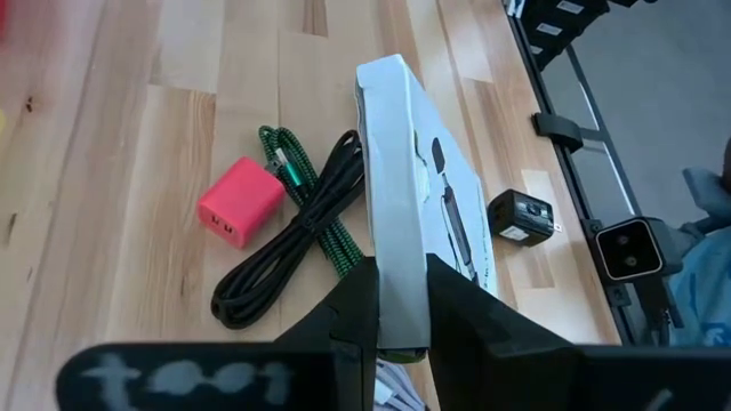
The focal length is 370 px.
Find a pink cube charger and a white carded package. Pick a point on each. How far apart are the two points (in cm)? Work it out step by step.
Pink cube charger: at (237, 204), depth ~ 20.4 cm
White carded package: at (404, 138), depth ~ 10.6 cm
Gap in the image plane ~ 8.5 cm
Depth gap = 20.4 - 10.6 = 9.8 cm
Total distance = sqrt(gap in the image plane**2 + depth gap**2) = sqrt(8.5**2 + 9.8**2) = 13.0 cm
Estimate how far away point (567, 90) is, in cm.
203.5
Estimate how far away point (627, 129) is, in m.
2.082
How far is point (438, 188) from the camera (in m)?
0.126
